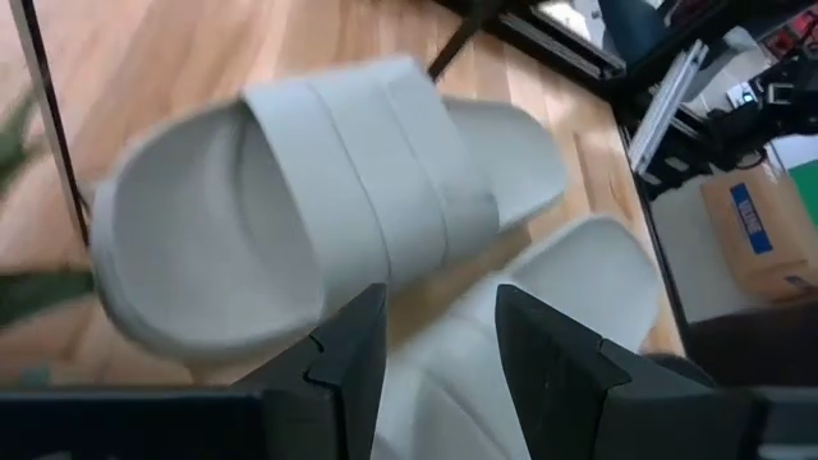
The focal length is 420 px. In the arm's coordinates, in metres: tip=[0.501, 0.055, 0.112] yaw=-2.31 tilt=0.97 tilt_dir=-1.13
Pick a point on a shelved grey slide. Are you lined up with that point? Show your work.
Shelved grey slide: at (341, 180)
Where the gripper would land if lowered straight down: (312, 380)
Gap right in the image ≈ -0.026 m (measured in the arm's xy plane; from this camera angle, the point appears right of the landing spot)
Gap up in the image ≈ 0.044 m
Image right, in the arm's axes = (cos(yaw), sin(yaw)) = (cos(-2.31), sin(-2.31)) = (-0.674, -0.739)
Image up, in the arm's axes = (-sin(yaw), cos(yaw)) = (0.739, -0.674)
Move = gap right × image right + gap up × image up = -0.026 × (-0.674, -0.739) + 0.044 × (0.739, -0.674) = (0.050, -0.010) m
Target = tip + move = (0.501, 0.055) + (0.050, -0.010) = (0.551, 0.045) m
Length of the move = √(0.050² + (-0.010)²) = 0.051 m
Lined up (within 0.02 m)? 0.051 ≥ 0.02, so no
